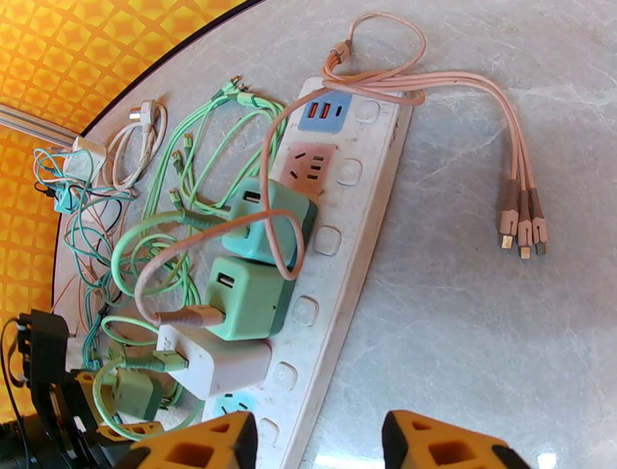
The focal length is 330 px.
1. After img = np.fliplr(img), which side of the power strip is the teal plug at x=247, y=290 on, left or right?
right
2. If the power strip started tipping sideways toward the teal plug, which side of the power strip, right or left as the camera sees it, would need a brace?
left
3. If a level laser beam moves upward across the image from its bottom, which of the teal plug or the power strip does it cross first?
the teal plug
